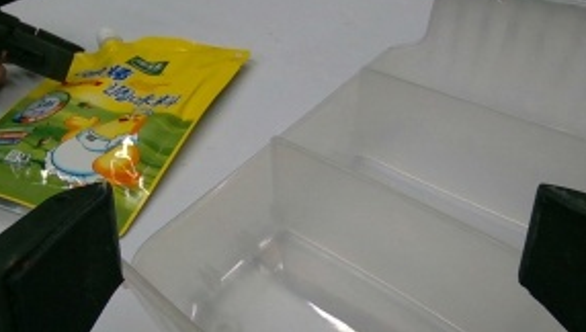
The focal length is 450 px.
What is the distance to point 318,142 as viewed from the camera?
24.0 cm

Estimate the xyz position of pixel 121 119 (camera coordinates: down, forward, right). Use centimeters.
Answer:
(-3.1, 29.4, -11.4)

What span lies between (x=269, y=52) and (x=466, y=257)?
0.273 meters

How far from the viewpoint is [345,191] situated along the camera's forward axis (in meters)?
0.184

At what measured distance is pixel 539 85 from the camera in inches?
9.40

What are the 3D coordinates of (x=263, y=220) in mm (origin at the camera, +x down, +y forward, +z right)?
(27, 223, -15)

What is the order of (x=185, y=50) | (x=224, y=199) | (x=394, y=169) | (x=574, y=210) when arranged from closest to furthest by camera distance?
(x=574, y=210)
(x=224, y=199)
(x=394, y=169)
(x=185, y=50)

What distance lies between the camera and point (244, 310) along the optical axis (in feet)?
0.673

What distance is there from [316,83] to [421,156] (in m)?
0.125

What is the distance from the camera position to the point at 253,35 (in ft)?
1.359

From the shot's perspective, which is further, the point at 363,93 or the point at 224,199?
the point at 363,93

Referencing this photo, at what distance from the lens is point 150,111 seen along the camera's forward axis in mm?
301

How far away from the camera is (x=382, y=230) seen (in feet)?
0.609

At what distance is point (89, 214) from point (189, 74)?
0.911ft

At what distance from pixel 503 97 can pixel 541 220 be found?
18.3 cm

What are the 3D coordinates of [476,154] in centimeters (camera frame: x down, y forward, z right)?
(-0.5, 22.3, 9.0)

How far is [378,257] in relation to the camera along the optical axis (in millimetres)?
201

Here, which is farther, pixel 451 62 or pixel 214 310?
pixel 451 62

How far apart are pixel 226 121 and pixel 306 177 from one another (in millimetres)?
137

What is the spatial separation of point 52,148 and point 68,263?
0.228 metres

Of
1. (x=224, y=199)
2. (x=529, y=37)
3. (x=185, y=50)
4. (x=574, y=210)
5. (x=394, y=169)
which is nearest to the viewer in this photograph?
(x=574, y=210)

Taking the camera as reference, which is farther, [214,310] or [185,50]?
[185,50]

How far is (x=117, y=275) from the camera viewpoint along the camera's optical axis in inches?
3.49
